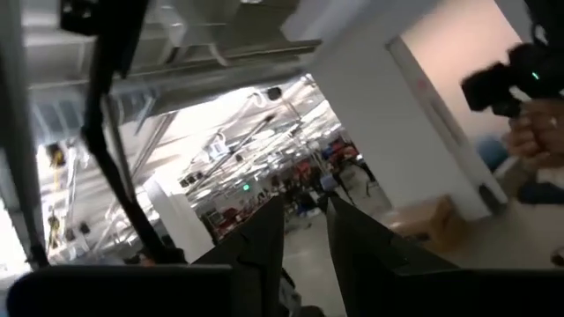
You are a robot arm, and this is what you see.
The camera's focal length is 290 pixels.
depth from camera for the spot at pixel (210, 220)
I'd estimate 5.41 meters.
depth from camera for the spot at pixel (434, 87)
I'd estimate 3.10 meters.
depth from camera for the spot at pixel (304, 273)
I'd estimate 4.26 meters.
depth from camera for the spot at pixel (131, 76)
I'd estimate 2.57 meters.
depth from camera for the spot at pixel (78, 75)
I'd estimate 2.27 meters.
